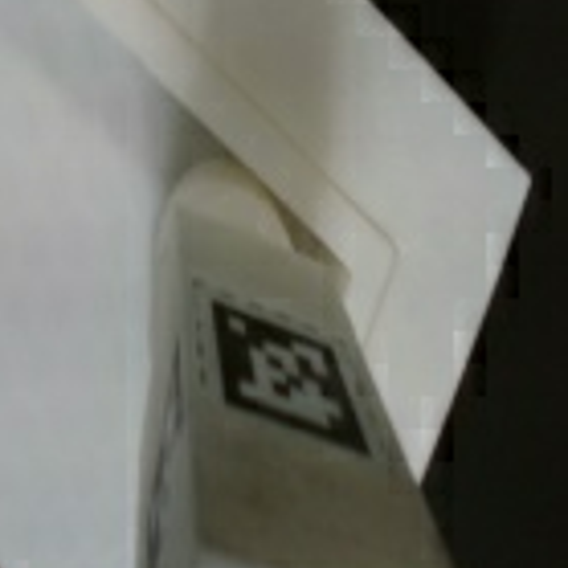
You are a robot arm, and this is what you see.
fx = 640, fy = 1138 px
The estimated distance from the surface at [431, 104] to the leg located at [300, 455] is 6.9 centimeters.
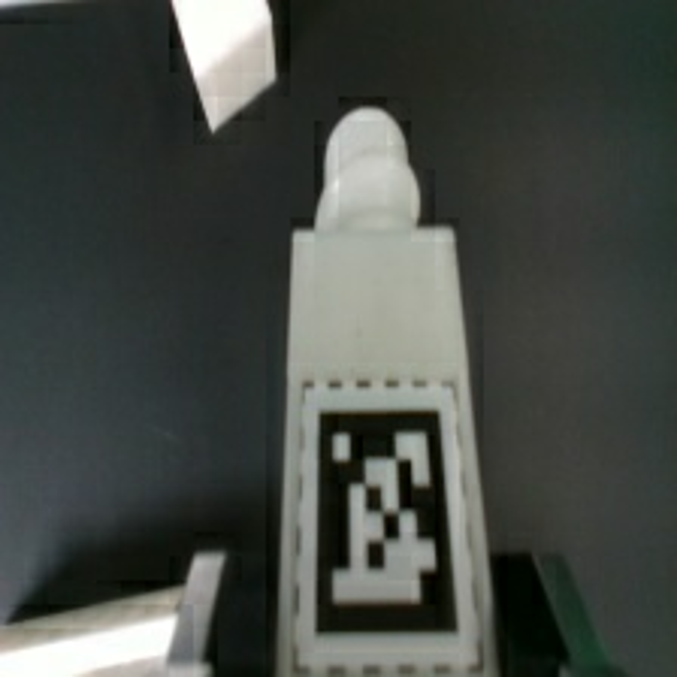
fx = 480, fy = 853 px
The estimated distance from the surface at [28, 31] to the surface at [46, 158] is 3.2 centimeters.
